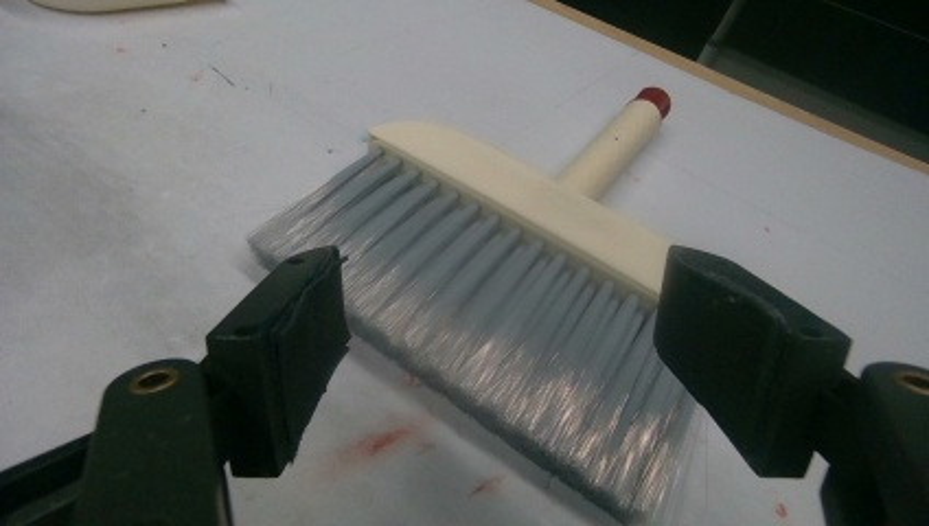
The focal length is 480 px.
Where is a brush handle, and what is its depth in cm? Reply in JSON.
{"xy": [594, 169], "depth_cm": 21.5}
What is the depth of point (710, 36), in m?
1.39
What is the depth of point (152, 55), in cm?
24.4
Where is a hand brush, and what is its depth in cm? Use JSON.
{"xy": [505, 275], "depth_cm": 16.7}
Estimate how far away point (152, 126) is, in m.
0.21
